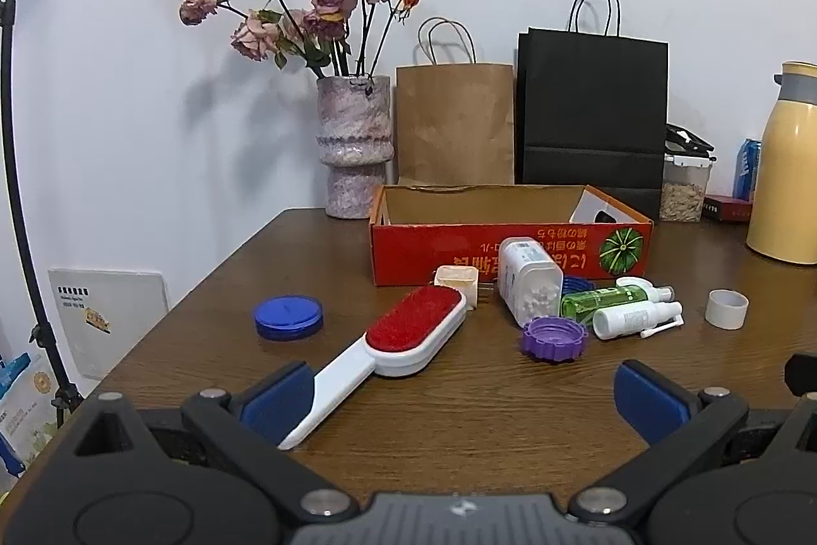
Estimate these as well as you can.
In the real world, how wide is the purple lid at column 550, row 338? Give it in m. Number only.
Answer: 0.053
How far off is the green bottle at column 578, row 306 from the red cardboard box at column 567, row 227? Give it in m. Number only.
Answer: 0.124
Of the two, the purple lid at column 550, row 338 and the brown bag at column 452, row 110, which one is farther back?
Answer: brown bag
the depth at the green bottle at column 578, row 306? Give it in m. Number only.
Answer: 0.418
